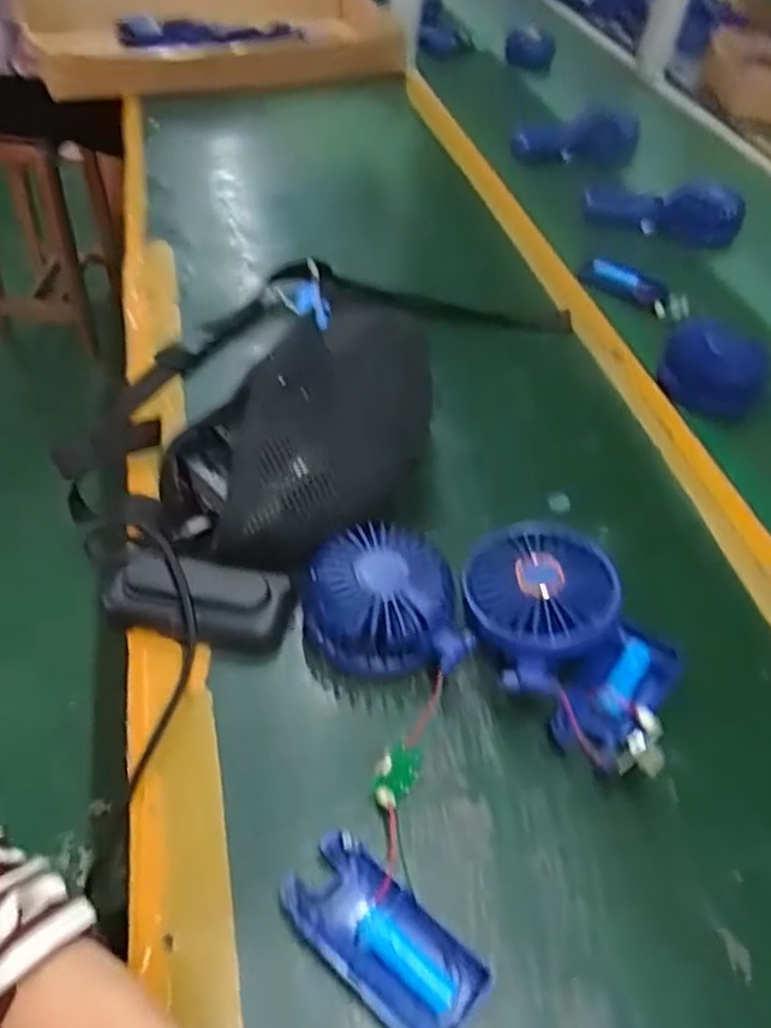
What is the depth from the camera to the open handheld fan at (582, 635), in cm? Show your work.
Edge pixels: (493, 533), (661, 771)
Real size across the line of sight ≈ 16.4 cm
Size in pixels = √((661 - 493)² + (771 - 533)²) = 291 px
Focal length ≈ 730 px
Distance from the camera = focal length × real size / size in pixels = 730 × 16.4 / 291 = 41.1 cm
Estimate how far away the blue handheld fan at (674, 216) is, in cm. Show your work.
Edge pixels: (583, 195), (743, 223)
Real size across the line of sight ≈ 19.3 cm
Size in pixels = √((743 - 583)² + (223 - 195)²) = 162 px
Distance from the camera = focal length × real size / size in pixels = 730 × 19.3 / 162 = 87.0 cm
